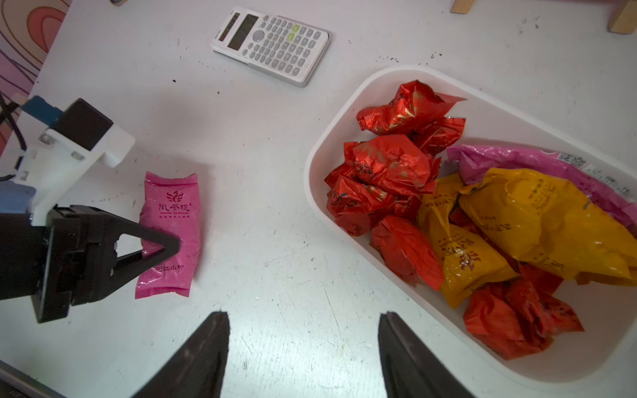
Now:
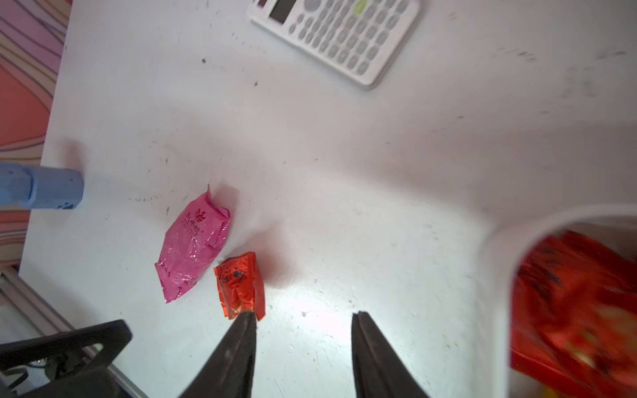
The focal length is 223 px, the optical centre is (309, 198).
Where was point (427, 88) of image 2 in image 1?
[340, 82]
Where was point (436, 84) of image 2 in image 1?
[346, 79]
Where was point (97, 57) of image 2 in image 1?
[70, 87]
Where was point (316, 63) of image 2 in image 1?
[263, 73]
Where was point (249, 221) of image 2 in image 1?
[214, 195]
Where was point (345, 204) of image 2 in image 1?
[293, 166]
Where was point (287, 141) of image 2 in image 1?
[245, 129]
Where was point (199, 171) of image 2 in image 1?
[168, 164]
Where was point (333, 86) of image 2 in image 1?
[277, 87]
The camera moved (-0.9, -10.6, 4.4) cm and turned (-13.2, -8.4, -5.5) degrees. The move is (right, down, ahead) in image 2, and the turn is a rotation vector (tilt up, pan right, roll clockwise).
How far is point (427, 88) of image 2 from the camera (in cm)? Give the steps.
Match in image 1: (340, 82)
Lens distortion: small, but non-square pixels can throw off triangulation
Depth by eye: about 20.1 cm
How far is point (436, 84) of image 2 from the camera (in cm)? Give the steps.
Match in image 1: (346, 79)
Lens distortion: small, but non-square pixels can throw off triangulation
Depth by eye: about 19.9 cm
